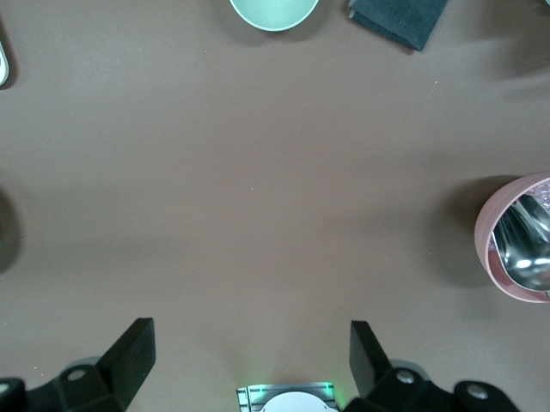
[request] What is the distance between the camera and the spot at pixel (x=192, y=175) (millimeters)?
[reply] 528 mm
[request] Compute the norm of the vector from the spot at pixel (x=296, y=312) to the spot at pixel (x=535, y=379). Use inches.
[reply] 19.7 in
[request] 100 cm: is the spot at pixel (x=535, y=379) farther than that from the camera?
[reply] no
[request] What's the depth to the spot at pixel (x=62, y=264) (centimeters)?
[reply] 58.3 cm
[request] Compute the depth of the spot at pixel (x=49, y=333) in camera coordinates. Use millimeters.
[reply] 631 mm
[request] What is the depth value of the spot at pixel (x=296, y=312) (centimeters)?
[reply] 60.8 cm
